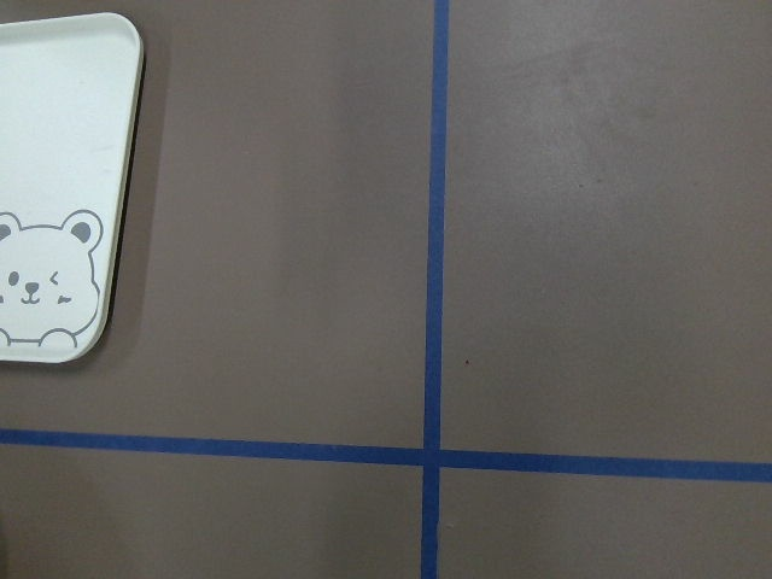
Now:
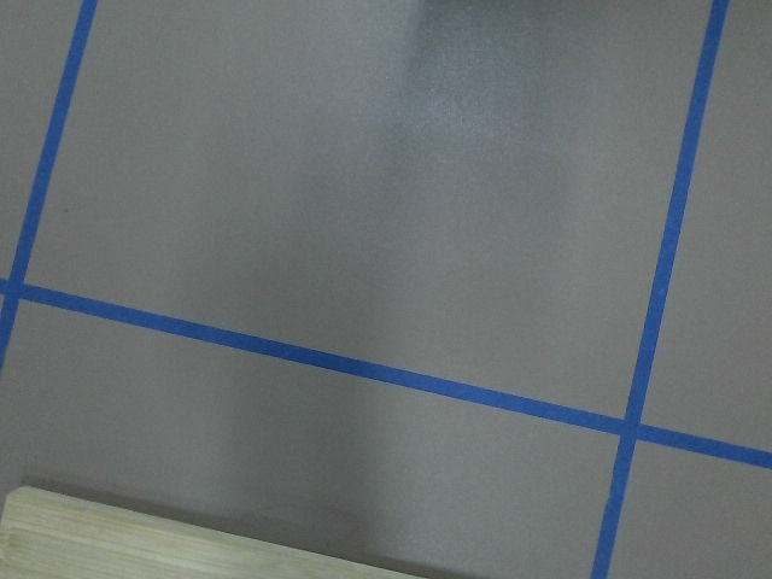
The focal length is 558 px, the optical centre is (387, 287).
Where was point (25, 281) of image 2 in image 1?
[441, 447]
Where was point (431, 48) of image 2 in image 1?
out of view
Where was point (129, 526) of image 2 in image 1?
out of view
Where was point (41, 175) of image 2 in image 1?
[427, 331]
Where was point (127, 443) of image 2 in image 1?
out of view
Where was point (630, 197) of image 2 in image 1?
out of view
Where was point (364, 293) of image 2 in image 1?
out of view
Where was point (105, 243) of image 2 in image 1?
[513, 388]
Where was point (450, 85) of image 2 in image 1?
out of view
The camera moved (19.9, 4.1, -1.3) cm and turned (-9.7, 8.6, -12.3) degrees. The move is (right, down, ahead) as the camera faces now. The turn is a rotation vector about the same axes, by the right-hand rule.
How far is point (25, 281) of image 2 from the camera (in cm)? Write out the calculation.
In image 1: (441, 447)
Lens distortion: small
With the camera's turn undone = (441, 447) rotated by (9.7, -8.6, 12.3) degrees = (333, 348)
Parallax in x = 333 - 25 = 308 px
Pixels from centre = 333 - 387 = -54 px
Depth = (focal length * move right - pixels from centre * move ahead) / parallax = (558 * 19.9 - (-54) * (-1.3)) / 308 = (11104.2 - 70.2) / 308 = 11034 / 308 = 35.8 cm
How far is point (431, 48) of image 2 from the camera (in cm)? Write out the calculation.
In image 1: out of view, so can't triangulate
Estimated depth ≈ 36.4 cm
